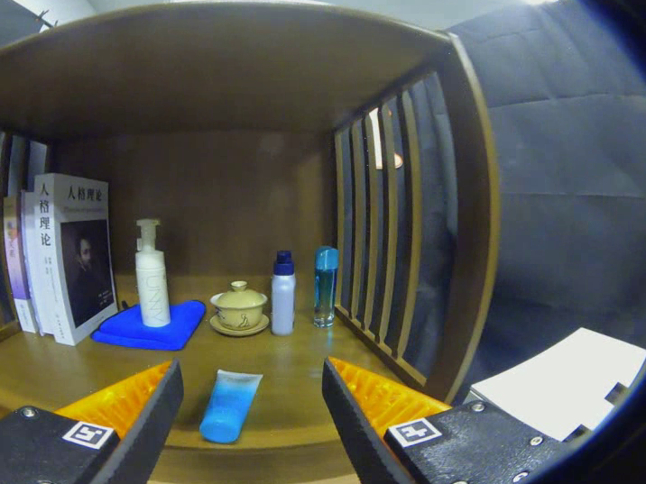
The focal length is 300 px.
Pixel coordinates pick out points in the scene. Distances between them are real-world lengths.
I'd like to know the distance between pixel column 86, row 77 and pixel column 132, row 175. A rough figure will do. 26 centimetres.
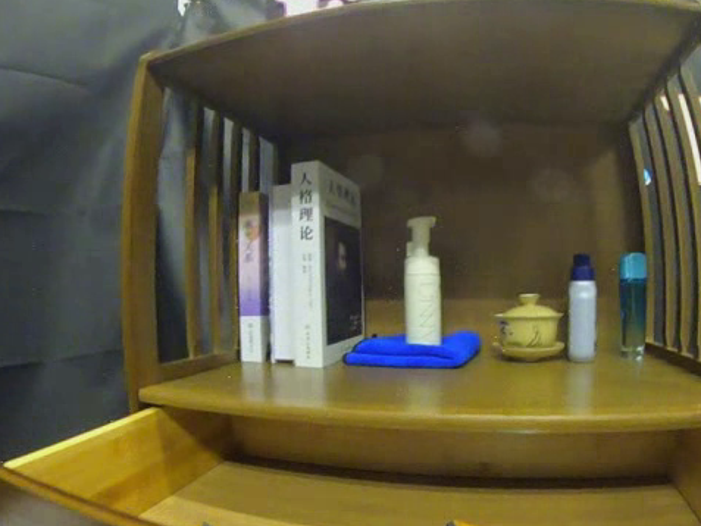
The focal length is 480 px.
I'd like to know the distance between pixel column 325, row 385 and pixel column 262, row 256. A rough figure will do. 22 centimetres.
